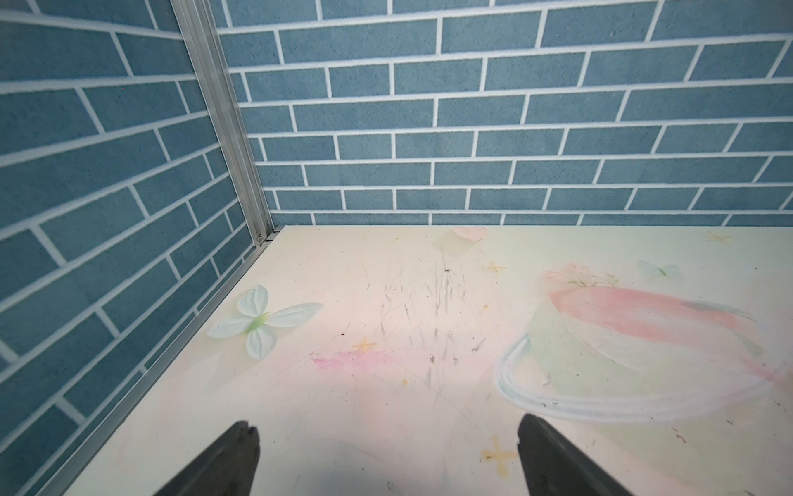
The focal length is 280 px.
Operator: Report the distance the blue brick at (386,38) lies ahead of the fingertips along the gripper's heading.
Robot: The blue brick at (386,38) is 38 centimeters ahead.
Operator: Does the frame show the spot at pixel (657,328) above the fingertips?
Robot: Yes.
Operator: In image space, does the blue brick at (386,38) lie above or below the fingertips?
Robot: In the frame, the blue brick at (386,38) is above the fingertips.
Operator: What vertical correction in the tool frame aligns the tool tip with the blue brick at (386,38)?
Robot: Move the gripper 17 centimeters up.
